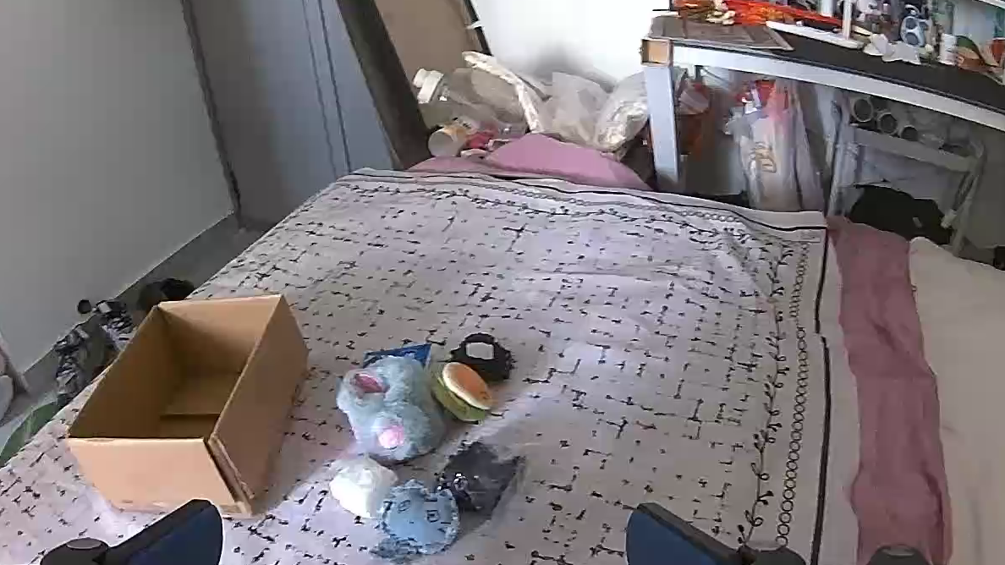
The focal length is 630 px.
What width must the gripper clear to close on the blue plush at (x=387, y=401)? Roughly is fine. Answer in a sentence.

I'd estimate 3in.

Depth reading at the patterned blanket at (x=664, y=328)? Roughly is fine. Answer in a sentence.

It's 24in away.

Give me the depth of the box at (x=184, y=416). Roughly is fine. Answer in a sentence.

It's 24in away.

